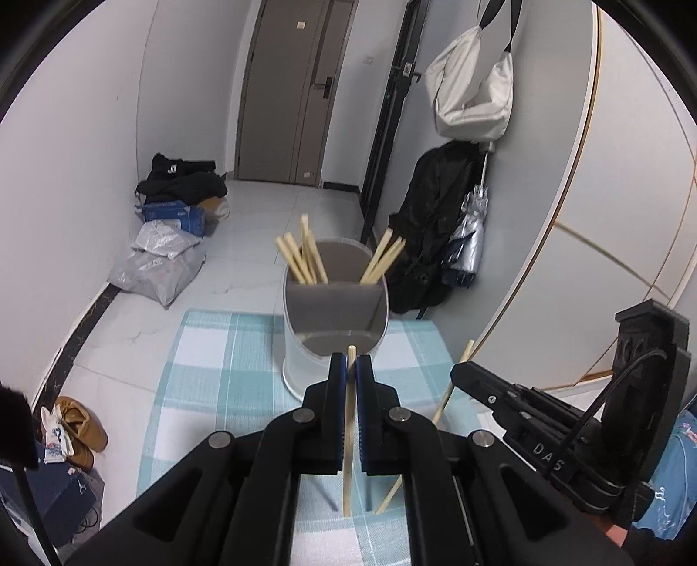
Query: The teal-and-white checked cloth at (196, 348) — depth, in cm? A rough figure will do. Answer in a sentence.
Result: The camera is separated from the teal-and-white checked cloth at (196, 348) by 34 cm.
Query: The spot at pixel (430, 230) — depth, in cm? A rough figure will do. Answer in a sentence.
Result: The camera is separated from the spot at pixel (430, 230) by 57 cm.
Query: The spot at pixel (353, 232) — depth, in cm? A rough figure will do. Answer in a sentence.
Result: The camera is separated from the spot at pixel (353, 232) by 177 cm.
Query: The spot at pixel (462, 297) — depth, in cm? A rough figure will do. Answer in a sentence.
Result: The camera is separated from the spot at pixel (462, 297) by 62 cm.
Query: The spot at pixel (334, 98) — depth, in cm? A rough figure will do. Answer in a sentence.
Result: The camera is separated from the spot at pixel (334, 98) by 191 cm.
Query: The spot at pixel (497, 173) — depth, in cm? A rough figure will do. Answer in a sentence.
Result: The camera is separated from the spot at pixel (497, 173) by 48 cm.
